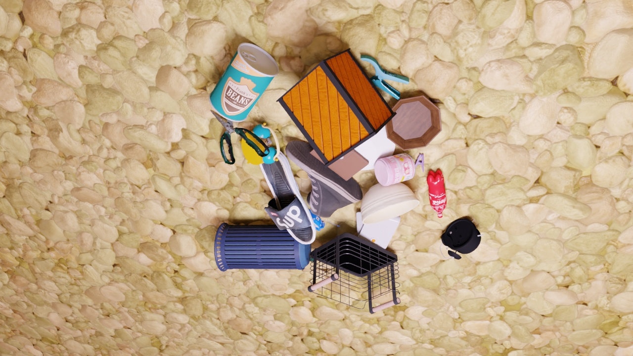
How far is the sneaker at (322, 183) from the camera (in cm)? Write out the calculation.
Edge pixels: (296, 140), (330, 216)
Real size across the line of sight ~ 21.3 cm
Apparent size = sqrt((330 - 296)**2 + (216 - 140)**2) = 83 px
Focal length ~ 450 px
Depth = focal length * real size / apparent size = 450 * 21.3 / 83 = 115.5 cm
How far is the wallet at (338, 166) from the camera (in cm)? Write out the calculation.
Edge pixels: (312, 149), (350, 178)
Real size across the line of sight ~ 11.3 cm
Apparent size = sqrt((350 - 312)**2 + (178 - 149)**2) = 48 px
Depth = focal length * real size / apparent size = 450 * 11.3 / 48 = 105.9 cm
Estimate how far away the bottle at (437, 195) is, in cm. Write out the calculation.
Edge pixels: (432, 170), (439, 217)
Real size across the line of sight ~ 12.1 cm
Apparent size = sqrt((439 - 432)**2 + (217 - 170)**2) = 48 px
Depth = focal length * real size / apparent size = 450 * 12.1 / 48 = 113.4 cm
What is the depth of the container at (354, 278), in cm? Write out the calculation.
Edge pixels: (312, 272), (398, 272)
Real size across the line of sight ~ 23.6 cm
Apparent size = 398 - 312 = 86 px
Depth = focal length * real size / apparent size = 450 * 23.6 / 86 = 123.5 cm
